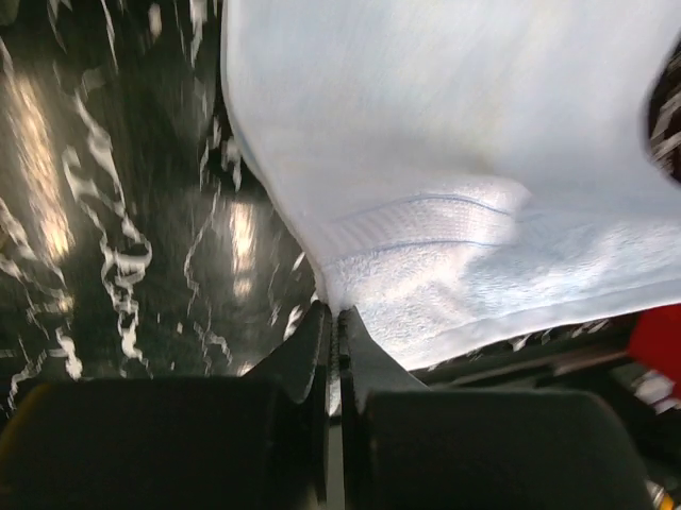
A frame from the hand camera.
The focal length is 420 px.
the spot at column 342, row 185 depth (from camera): 26 centimeters.
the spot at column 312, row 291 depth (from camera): 30 centimeters.
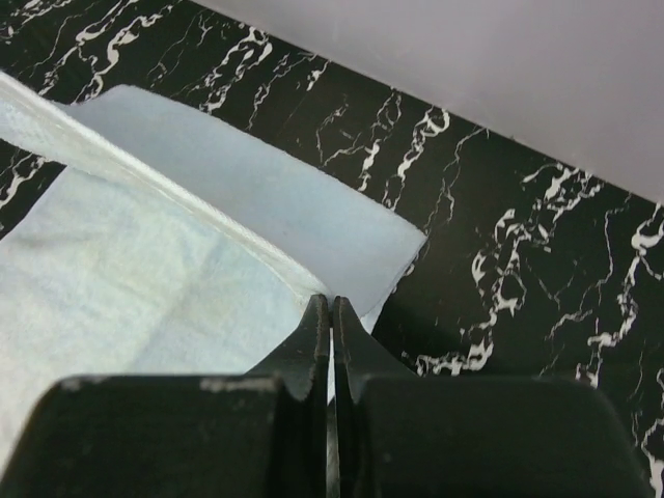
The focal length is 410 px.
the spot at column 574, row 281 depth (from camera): 35 centimeters.
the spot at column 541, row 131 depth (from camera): 37 centimeters.
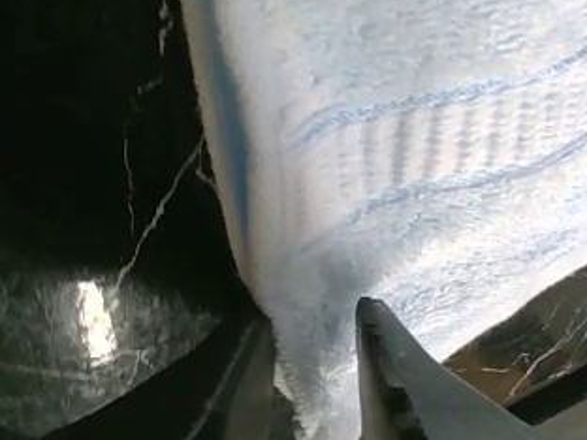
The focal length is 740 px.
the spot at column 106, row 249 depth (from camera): 12 centimeters.
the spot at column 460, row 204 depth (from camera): 14 centimeters.
